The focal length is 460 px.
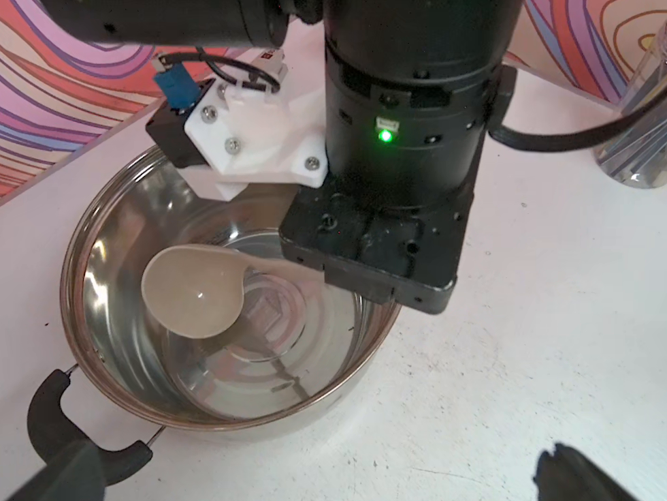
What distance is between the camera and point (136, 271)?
39.0cm

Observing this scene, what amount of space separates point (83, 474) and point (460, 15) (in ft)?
0.416

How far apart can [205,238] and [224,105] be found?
0.864ft

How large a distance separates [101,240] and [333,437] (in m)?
0.237

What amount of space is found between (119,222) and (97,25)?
11.42 inches

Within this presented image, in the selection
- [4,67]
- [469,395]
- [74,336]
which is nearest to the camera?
[74,336]

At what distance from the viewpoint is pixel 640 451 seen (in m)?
0.375

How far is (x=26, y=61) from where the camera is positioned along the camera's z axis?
1.638 ft

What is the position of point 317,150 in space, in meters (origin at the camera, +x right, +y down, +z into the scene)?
(-0.007, -0.038, 0.180)

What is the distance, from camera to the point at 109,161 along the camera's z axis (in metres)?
0.560

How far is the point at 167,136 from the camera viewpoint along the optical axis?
0.207 metres

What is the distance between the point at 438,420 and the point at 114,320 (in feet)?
0.884

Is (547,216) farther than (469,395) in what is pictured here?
Yes

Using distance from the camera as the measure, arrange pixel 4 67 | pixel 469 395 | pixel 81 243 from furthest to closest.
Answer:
pixel 4 67 → pixel 469 395 → pixel 81 243

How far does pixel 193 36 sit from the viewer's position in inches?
4.49

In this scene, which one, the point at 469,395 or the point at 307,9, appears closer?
the point at 307,9

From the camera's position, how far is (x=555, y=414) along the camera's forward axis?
390mm

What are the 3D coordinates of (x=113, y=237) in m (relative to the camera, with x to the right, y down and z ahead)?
(-0.181, -0.011, 0.369)

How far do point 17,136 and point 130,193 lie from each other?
0.275 metres

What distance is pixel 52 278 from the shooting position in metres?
0.468

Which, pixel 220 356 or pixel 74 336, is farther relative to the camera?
pixel 220 356

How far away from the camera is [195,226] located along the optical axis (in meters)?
0.436

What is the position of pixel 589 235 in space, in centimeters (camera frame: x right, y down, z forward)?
(26.5, -1.7, 48.3)
